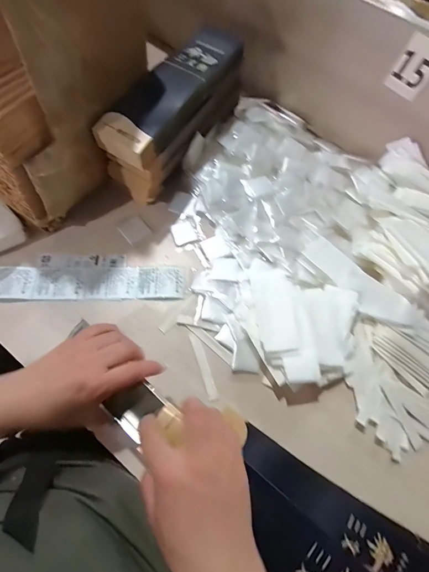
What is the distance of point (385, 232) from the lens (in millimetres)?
444

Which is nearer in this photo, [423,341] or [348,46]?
[423,341]

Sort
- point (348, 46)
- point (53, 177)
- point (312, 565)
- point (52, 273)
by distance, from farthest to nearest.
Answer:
point (348, 46), point (52, 273), point (53, 177), point (312, 565)

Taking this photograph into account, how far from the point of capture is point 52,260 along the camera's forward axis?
1.539ft

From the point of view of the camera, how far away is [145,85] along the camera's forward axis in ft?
1.380

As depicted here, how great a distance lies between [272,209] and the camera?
0.491 metres

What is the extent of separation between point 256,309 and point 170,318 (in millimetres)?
122

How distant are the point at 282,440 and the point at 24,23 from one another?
498mm

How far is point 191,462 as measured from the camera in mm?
253

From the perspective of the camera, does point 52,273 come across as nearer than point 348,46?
Yes

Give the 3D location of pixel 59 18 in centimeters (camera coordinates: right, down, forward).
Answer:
(-15.2, -26.4, 30.6)

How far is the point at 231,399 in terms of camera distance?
39.5 cm

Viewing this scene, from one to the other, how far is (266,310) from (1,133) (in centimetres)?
36.2

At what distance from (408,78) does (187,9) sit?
42.3cm

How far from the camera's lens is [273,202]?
496mm

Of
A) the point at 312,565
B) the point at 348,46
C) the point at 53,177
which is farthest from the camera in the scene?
the point at 348,46

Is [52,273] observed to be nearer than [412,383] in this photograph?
No

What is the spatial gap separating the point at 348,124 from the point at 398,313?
0.355 m

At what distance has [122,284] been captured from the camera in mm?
452

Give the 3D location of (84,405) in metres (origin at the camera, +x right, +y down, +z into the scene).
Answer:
(-0.130, 0.119, 0.310)

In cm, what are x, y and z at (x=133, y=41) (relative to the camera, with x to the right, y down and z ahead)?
(-10.1, -30.4, 38.5)

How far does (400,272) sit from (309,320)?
0.487 ft

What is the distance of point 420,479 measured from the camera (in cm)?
36.6
